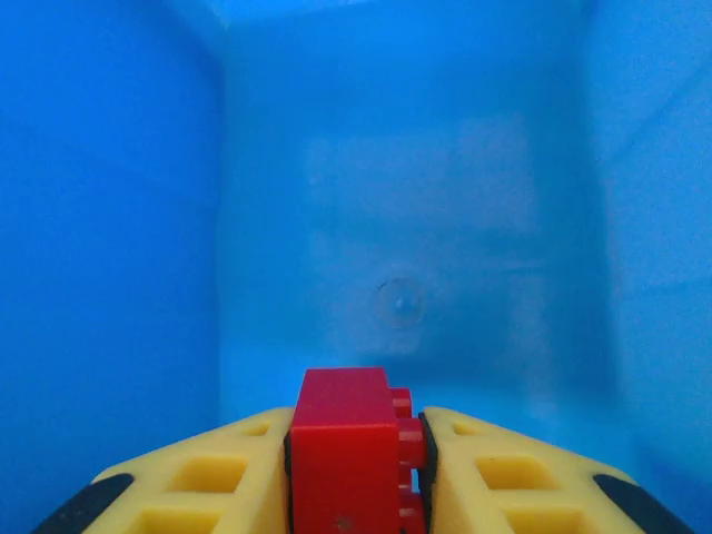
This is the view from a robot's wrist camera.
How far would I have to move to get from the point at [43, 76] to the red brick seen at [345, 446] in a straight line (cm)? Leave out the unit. 10.2
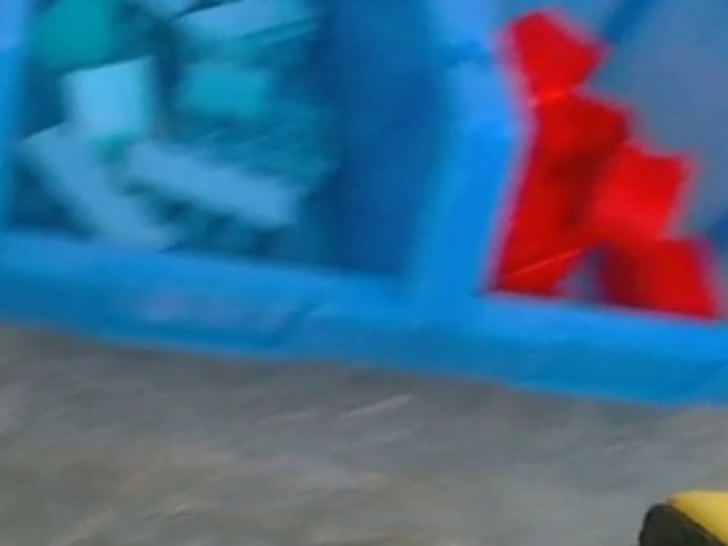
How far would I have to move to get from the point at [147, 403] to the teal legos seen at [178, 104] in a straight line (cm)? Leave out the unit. 11.8
